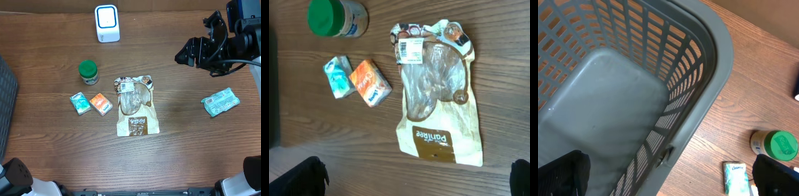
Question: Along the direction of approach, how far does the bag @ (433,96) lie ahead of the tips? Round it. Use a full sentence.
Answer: In the gripper's forward direction, the gap from the tips to the bag @ (433,96) measures 10in.

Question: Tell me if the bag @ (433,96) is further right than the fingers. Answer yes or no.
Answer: Yes

